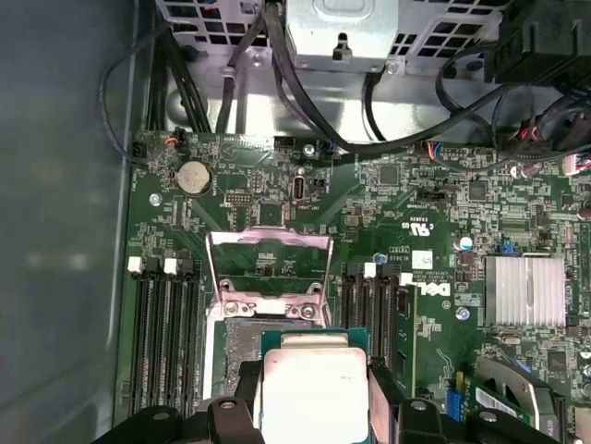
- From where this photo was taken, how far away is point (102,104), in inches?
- 7.5 inches
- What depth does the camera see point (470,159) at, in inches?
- 9.3 inches
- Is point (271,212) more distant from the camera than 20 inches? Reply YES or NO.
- NO
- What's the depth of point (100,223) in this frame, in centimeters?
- 19.8 centimeters
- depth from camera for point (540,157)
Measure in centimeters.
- 23.3 centimeters
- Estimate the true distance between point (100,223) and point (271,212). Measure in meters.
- 0.097 meters
